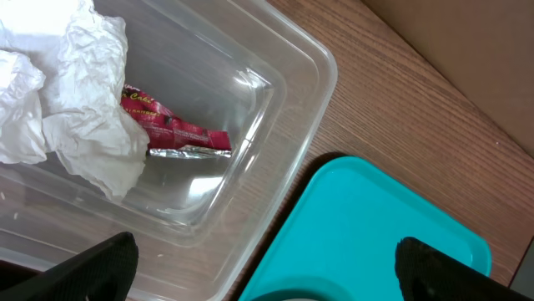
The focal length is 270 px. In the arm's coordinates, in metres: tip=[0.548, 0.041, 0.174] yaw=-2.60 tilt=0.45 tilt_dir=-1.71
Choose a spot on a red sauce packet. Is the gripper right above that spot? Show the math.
Red sauce packet: at (180, 140)
Going straight down, the gripper lands at: (214, 166)
Offset right in the picture ≈ -0.029 m
Offset up in the picture ≈ 0.027 m
Picture right, in the arm's axes = (cos(yaw), sin(yaw)) = (cos(-2.60), sin(-2.60)) = (-0.857, -0.516)
Picture up, in the arm's axes = (-sin(yaw), cos(yaw)) = (0.516, -0.857)
Move = offset right × picture right + offset up × picture up = -0.029 × (-0.857, -0.516) + 0.027 × (0.516, -0.857) = (0.039, -0.008) m
Goal = tip + move = (0.548, 0.041) + (0.039, -0.008) = (0.587, 0.033) m
Distance to move = √(0.039² + (-0.008)²) = 0.040 m
Lined up (within 0.02 m)? 0.040 ≥ 0.02, so no
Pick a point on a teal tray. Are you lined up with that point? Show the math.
Teal tray: at (329, 259)
Going straight down, the gripper lands at: (214, 166)
Offset right in the picture ≈ 0.129 m
Offset up in the picture ≈ -0.113 m
Picture right, in the arm's axes = (cos(yaw), sin(yaw)) = (cos(-2.60), sin(-2.60)) = (-0.857, -0.516)
Picture up, in the arm's axes = (-sin(yaw), cos(yaw)) = (0.516, -0.857)
Move = offset right × picture right + offset up × picture up = 0.129 × (-0.857, -0.516) + (-0.113) × (0.516, -0.857) = (-0.169, 0.030) m
Goal = tip + move = (0.548, 0.041) + (-0.169, 0.030) = (0.379, 0.071) m
Distance to move = √((-0.169)² + 0.030²) = 0.172 m
Lined up (within 0.02 m)? 0.172 ≥ 0.02, so no
